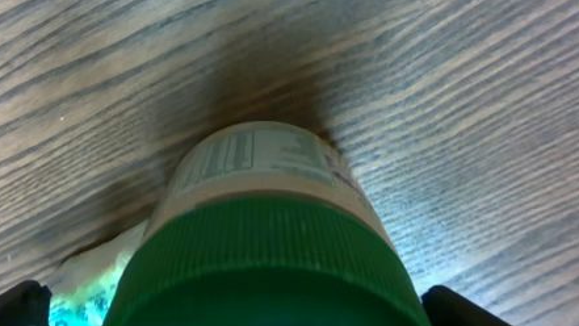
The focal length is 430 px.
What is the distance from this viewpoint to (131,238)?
5.63 inches

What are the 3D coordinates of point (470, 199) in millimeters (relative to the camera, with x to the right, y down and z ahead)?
(64, 13, 160)

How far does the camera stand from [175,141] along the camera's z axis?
5.66 inches

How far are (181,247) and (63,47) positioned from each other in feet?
0.307

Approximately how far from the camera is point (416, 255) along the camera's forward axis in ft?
0.547

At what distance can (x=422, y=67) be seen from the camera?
142 mm

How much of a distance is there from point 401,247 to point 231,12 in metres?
0.104

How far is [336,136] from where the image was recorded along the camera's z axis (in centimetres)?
14.8

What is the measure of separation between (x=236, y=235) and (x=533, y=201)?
0.429 ft

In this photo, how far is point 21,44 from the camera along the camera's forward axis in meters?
0.128

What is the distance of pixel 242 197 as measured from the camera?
8.6cm

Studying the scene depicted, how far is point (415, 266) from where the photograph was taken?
16.8cm

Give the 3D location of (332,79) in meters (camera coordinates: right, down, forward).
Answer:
(0.014, -0.027, 0.141)

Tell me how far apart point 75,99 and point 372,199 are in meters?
0.109

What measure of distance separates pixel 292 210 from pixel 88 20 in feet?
0.314

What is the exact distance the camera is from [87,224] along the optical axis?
152 millimetres

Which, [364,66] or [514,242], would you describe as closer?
[364,66]

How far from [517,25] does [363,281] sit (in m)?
0.112

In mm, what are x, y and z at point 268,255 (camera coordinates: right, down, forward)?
(-4, 15, 69)

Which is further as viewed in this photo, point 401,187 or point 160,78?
point 401,187

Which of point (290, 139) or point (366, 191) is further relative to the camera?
point (366, 191)
